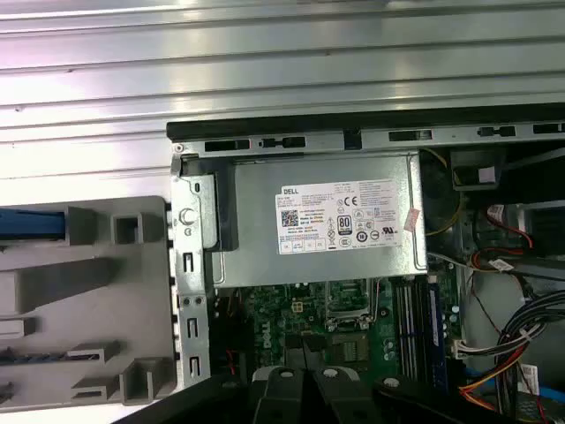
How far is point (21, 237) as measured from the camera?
0.278 metres

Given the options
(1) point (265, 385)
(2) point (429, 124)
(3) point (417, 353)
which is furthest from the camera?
(3) point (417, 353)

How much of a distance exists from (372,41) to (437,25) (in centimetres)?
7.7

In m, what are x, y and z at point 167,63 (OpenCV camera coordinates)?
(-0.125, -0.169, 0.381)

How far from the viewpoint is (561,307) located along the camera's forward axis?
0.297 meters

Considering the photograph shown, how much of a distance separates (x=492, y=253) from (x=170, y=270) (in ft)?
1.030

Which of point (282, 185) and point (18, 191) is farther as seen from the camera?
point (18, 191)

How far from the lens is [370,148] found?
8.46 inches

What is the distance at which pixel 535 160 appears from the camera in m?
0.271

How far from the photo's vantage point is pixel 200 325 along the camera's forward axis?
7.98 inches

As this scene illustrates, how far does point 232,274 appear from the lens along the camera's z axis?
217 millimetres

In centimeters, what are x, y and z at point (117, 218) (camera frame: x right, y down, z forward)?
(-15.5, 0.1, 33.1)

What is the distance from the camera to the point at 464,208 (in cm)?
35.4

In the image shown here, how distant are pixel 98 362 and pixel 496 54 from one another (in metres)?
0.534

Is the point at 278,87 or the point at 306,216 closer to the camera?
the point at 306,216

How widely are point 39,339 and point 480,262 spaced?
452mm

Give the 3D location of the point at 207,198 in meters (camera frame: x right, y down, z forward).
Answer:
(-0.044, -0.011, 0.207)

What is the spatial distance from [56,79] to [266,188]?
315 mm

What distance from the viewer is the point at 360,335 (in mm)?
357

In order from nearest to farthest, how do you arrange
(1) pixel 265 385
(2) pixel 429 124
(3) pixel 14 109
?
(1) pixel 265 385, (2) pixel 429 124, (3) pixel 14 109

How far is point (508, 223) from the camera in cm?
30.6

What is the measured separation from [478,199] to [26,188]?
0.464m

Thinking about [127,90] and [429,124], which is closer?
[429,124]
